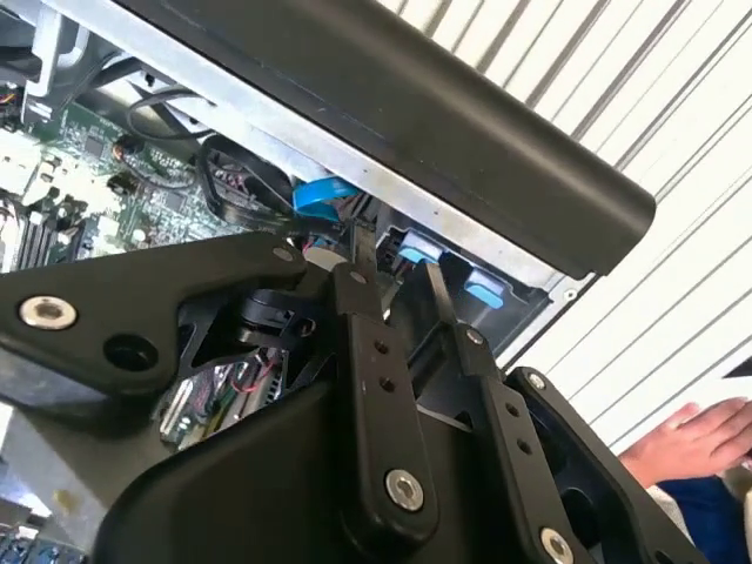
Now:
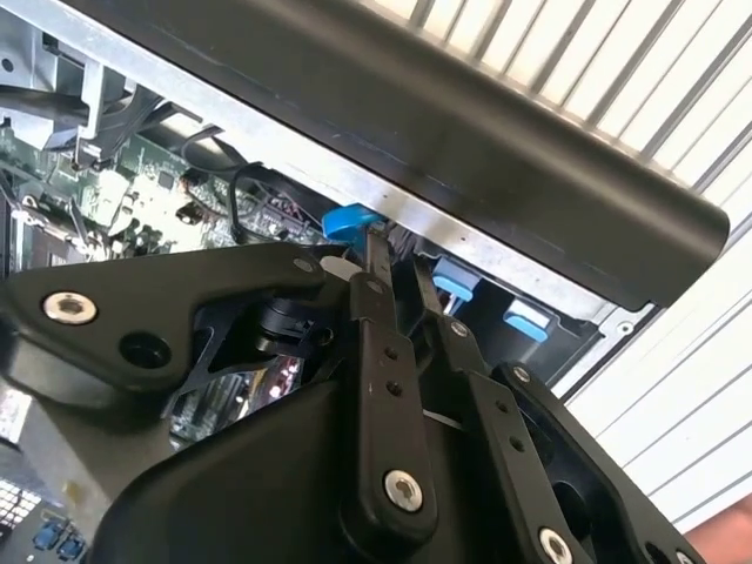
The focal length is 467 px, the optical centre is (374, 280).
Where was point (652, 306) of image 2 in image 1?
[593, 274]
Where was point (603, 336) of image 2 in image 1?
[551, 302]
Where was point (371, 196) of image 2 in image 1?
[352, 171]
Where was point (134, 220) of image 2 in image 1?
[53, 188]
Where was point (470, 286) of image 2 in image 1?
[435, 257]
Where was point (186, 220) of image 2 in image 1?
[119, 190]
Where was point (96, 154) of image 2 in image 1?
[46, 114]
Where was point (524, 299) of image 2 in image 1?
[482, 269]
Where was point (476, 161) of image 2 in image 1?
[453, 141]
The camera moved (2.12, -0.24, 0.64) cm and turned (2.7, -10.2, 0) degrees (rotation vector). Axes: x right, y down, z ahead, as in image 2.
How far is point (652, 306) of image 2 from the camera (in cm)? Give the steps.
In image 1: (593, 274)
Lens distortion: small
Corrected for the turn = (593, 274) rotated by (-2.7, 10.2, 0) degrees = (705, 297)
Disparity in x = 705 - 652 = 53 px
Pixels from centre = 705 - 374 = 331 px
Depth = (focal length * move right - pixels from centre * move ahead) / disparity = (467 * 2.12 - 331 * 0.64) / 53 = (990.04 - 211.84) / 53 = 778.2 / 53 = 14.7 cm
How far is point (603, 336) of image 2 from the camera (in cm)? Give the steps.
In image 1: (551, 302)
Lens distortion: small
Corrected for the turn = (551, 302) rotated by (-2.7, 10.2, 0) degrees = (655, 327)
Disparity in x = 655 - 603 = 52 px
Pixels from centre = 655 - 374 = 281 px
Depth = (focal length * move right - pixels from centre * move ahead) / disparity = (467 * 2.12 - 281 * 0.64) / 52 = (990.04 - 179.84) / 52 = 810.2 / 52 = 15.6 cm
